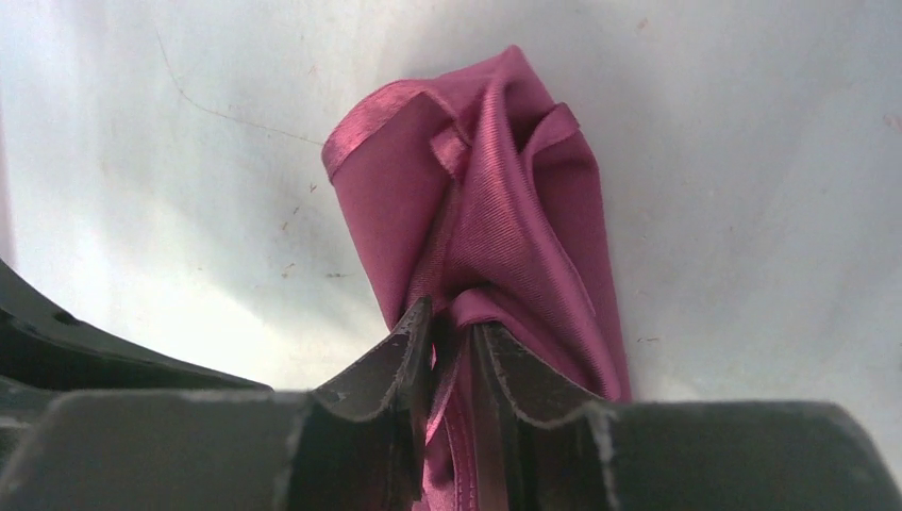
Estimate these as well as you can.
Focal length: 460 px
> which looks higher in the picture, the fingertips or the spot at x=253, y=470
The fingertips
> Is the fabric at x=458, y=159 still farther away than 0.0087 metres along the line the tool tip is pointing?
Yes
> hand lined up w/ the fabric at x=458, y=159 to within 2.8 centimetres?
No
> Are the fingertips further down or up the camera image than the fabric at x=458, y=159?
Down
